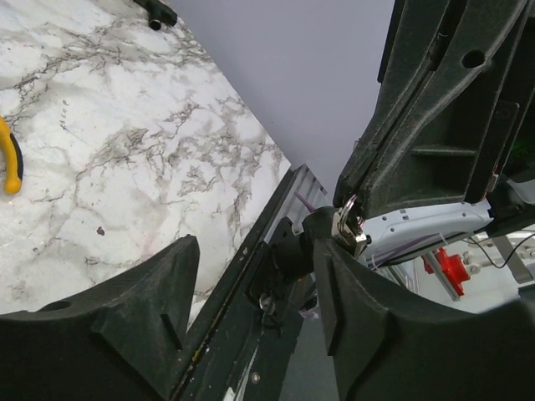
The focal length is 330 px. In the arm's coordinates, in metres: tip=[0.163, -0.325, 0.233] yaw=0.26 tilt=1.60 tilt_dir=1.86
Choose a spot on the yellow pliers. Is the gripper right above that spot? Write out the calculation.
Yellow pliers: at (10, 148)
Spot straight below the gripper: (255, 246)
Gap right in the image: about -0.113 m
Gap up in the image: about 0.140 m
Image right, in the arm's axes = (cos(yaw), sin(yaw)) = (cos(0.26), sin(0.26)) = (0.966, 0.257)
Image up, in the arm's axes = (-sin(yaw), cos(yaw)) = (-0.257, 0.966)
Move = gap right * image right + gap up * image up = -0.113 * (0.966, 0.257) + 0.140 * (-0.257, 0.966) = (-0.145, 0.106) m
Goal = tip + move = (0.163, -0.325) + (-0.145, 0.106) = (0.018, -0.219) m
Distance to move = sqrt((-0.145)^2 + 0.106^2) = 0.180 m
Lined up (within 0.02 m)? 0.180 >= 0.02, so no
